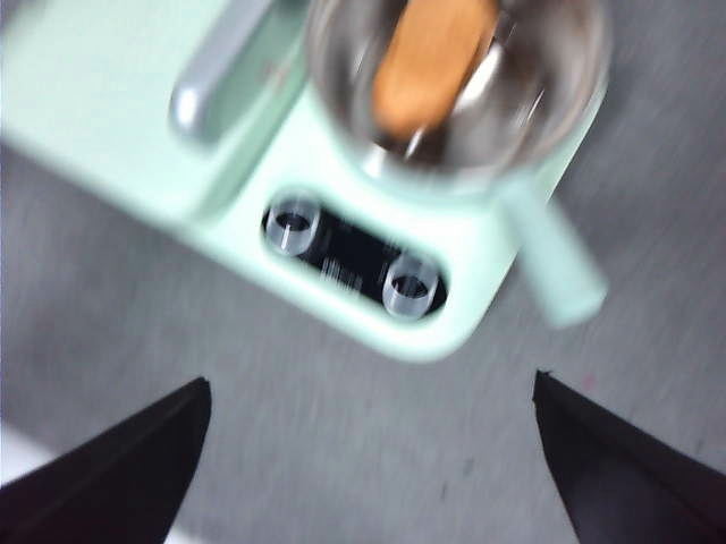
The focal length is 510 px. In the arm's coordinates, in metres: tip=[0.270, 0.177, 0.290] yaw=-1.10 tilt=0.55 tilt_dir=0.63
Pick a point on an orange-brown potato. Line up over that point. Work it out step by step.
Orange-brown potato: at (431, 58)
Where the gripper would land: (402, 370)
Error right in the image ~ 0.018 m
Error up in the image ~ 0.165 m
Image right, in the arm's axes = (cos(yaw), sin(yaw)) = (cos(-1.10), sin(-1.10)) = (0.454, -0.891)
Image up, in the arm's axes = (-sin(yaw), cos(yaw)) = (0.891, 0.454)
Move = error right * image right + error up * image up = 0.018 * (0.454, -0.891) + 0.165 * (0.891, 0.454) = (0.155, 0.059) m
New position = tip + move = (0.270, 0.177) + (0.155, 0.059) = (0.425, 0.236) m
Length of the move = sqrt(0.155**2 + 0.059**2) = 0.166 m
Lined up to begin with (within 0.02 m)? 0.166 >= 0.02, so no
